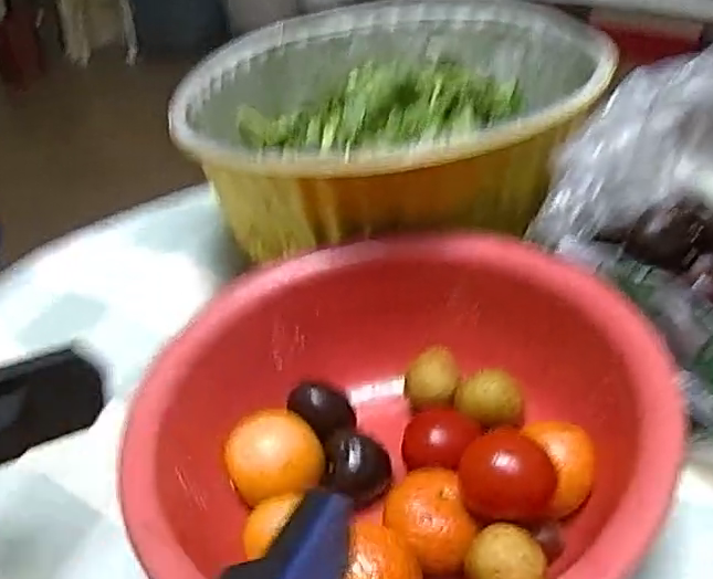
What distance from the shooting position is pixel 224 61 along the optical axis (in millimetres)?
416

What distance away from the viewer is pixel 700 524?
0.724 feet

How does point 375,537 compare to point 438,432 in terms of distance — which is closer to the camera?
point 375,537

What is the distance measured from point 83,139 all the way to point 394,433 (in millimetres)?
2037

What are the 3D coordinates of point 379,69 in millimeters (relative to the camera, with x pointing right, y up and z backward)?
(11, 157, -471)

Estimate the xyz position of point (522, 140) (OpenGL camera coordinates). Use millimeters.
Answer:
(71, 66, -286)

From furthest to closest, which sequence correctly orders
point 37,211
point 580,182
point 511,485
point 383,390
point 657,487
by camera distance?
point 37,211 → point 383,390 → point 580,182 → point 511,485 → point 657,487

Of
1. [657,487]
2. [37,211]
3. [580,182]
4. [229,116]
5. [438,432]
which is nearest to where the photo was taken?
[657,487]

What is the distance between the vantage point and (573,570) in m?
0.166

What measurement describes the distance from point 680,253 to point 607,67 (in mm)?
105

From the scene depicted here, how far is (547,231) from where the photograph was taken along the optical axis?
0.902 feet

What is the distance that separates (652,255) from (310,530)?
0.852ft

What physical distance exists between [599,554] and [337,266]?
0.171 metres

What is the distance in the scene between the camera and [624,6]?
5.467 feet

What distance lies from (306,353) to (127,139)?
183.9 centimetres

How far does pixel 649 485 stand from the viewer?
18.0 cm

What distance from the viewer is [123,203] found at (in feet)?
5.370

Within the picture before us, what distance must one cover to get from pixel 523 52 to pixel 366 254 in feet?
0.706

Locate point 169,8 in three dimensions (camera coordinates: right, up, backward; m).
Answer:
(-0.744, 1.016, -2.304)

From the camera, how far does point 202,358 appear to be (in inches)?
10.66

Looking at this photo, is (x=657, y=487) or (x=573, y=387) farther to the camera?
(x=573, y=387)

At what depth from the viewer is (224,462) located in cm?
26.4
